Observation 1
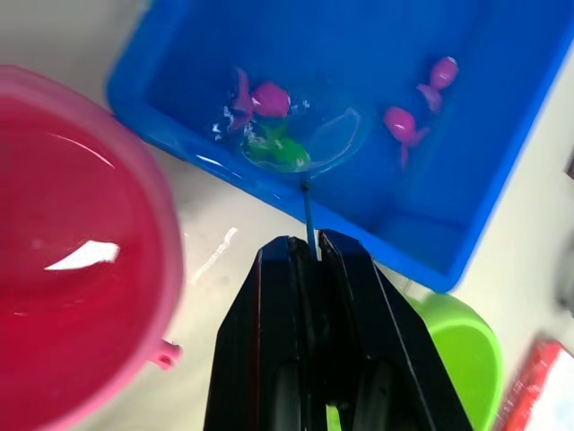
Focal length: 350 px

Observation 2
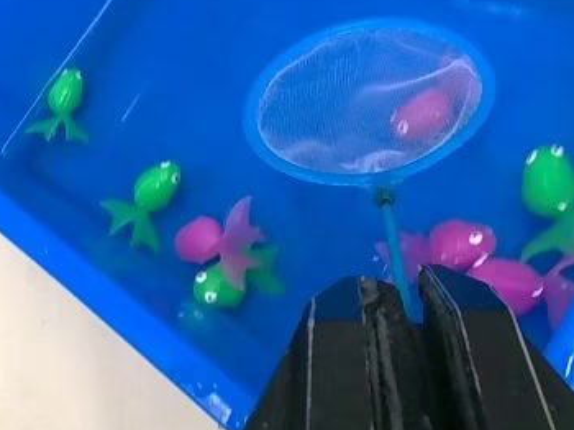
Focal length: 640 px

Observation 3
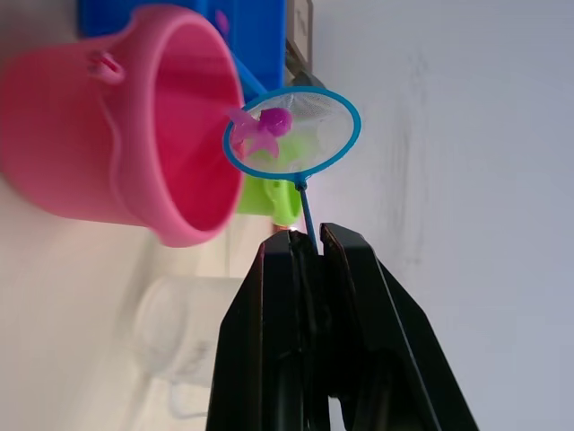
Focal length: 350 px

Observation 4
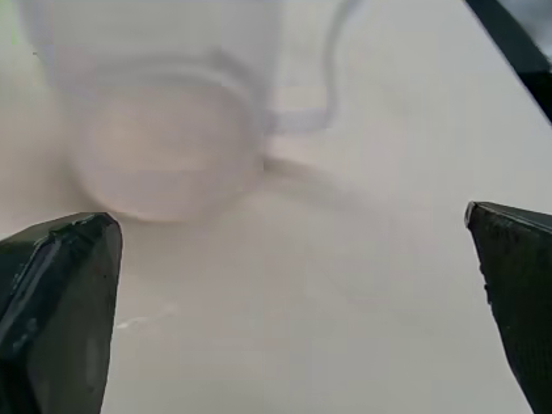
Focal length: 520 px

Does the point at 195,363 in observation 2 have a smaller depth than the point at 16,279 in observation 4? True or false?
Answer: false
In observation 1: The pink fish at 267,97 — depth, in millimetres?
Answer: 191 millimeters
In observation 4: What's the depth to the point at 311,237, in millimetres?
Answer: 200 millimeters
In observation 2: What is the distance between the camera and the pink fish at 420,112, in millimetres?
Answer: 191 millimeters
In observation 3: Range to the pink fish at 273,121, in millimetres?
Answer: 192 millimeters
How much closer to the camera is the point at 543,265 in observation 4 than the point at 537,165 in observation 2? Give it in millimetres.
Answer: 120 millimeters
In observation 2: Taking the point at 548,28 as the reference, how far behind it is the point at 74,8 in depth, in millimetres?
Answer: 104 millimeters
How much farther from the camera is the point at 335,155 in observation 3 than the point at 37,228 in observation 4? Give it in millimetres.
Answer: 113 millimeters
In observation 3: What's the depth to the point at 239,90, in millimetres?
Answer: 215 millimeters
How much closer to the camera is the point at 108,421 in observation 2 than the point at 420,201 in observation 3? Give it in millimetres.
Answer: 464 millimeters
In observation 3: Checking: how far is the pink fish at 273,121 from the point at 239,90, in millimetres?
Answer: 40 millimeters
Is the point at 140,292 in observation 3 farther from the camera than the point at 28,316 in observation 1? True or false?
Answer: true
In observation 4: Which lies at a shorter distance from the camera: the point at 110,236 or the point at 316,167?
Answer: the point at 110,236
